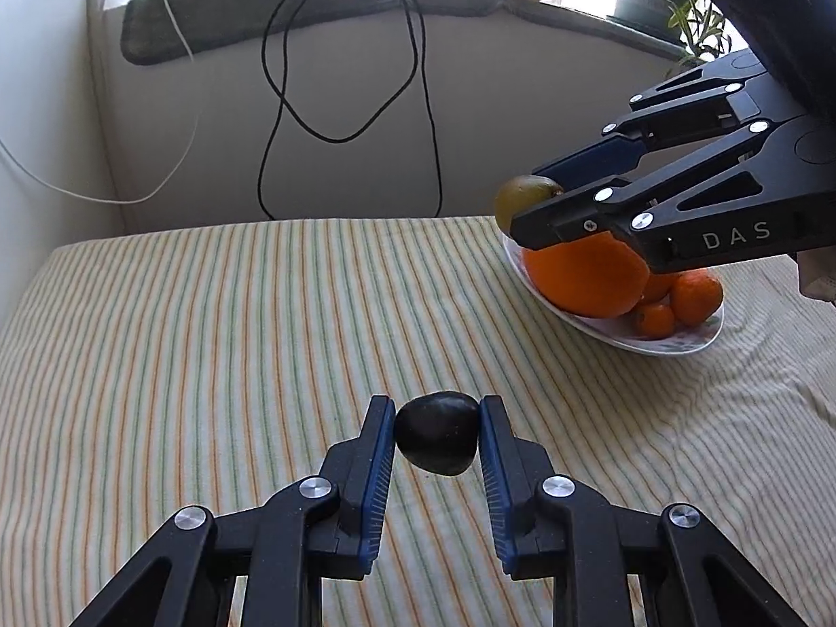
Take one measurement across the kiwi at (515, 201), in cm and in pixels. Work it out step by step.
True span: about 2.9 cm
Edges: (494, 217), (546, 178)
Span in the image = sqrt((546 - 494)^2 + (217 - 178)^2) = 65 px
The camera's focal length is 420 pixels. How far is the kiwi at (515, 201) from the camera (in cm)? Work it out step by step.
Depth = focal length * true span / span in the image = 420 * 2.9 / 65 = 18.7 cm
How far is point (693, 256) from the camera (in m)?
0.10
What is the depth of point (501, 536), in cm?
7.2
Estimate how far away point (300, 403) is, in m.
0.20
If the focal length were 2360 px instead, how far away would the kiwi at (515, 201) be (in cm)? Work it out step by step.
Depth = focal length * true span / span in the image = 2360 * 2.9 / 65 = 105.3 cm
